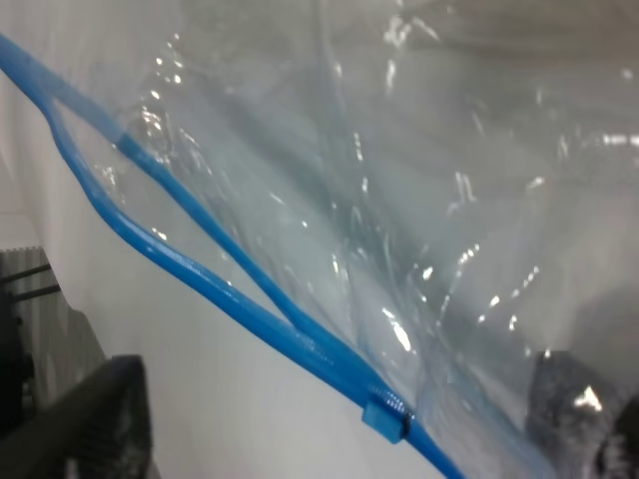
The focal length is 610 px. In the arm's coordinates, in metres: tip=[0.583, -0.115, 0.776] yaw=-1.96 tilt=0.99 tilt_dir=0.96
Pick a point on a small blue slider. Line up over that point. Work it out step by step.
Small blue slider: pixel (384, 420)
Where the gripper would land: (489, 343)
Gap right in the image ≈ -0.008 m
Gap up in the image ≈ -0.016 m
Image right, in the arm's axes = (cos(yaw), sin(yaw)) = (cos(-1.96), sin(-1.96)) = (-0.379, -0.925)
Image up, in the arm's axes = (-sin(yaw), cos(yaw)) = (0.925, -0.379)
Move = gap right × image right + gap up × image up = -0.008 × (-0.379, -0.925) + (-0.016) × (0.925, -0.379) = (-0.012, 0.013) m
Target = tip + move = (0.583, -0.115) + (-0.012, 0.013) = (0.571, -0.102) m
Length of the move = √((-0.012)² + 0.013²) = 0.018 m
Lined up already (within 0.02 m)? 0.018 < 0.02, so yes
